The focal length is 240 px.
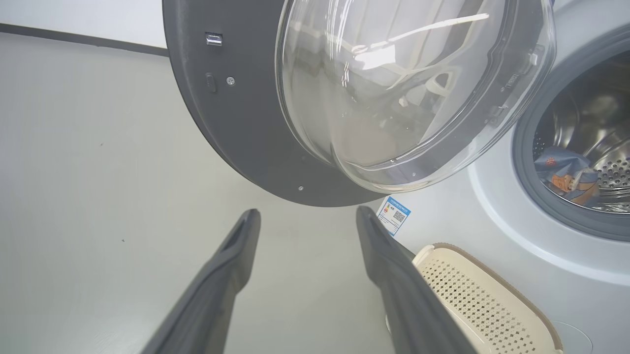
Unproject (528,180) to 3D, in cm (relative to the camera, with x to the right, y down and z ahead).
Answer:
(39.1, 1.8, 42.8)

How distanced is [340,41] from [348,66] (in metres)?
0.022

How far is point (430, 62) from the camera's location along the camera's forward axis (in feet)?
0.781

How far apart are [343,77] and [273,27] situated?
7.1 centimetres

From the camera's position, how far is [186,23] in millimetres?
185

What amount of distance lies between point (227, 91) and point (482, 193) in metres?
0.500

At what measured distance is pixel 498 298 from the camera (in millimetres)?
493

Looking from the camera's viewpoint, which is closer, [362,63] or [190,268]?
[362,63]

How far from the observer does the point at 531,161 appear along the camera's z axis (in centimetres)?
41.2

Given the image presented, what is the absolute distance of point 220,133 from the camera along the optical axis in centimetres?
25.3

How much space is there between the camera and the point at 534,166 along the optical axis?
413mm

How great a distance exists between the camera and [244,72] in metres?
0.216

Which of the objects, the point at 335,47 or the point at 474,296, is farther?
the point at 474,296

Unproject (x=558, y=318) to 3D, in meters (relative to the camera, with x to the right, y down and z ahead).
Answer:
(0.496, 0.302, 0.457)

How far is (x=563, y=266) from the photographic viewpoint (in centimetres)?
42.1

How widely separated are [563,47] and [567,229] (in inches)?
12.28

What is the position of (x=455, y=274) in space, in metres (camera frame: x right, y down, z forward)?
(0.325, 0.241, 0.548)

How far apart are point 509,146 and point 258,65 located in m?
0.457

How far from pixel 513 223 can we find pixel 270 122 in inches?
19.89

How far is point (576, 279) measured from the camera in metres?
0.413
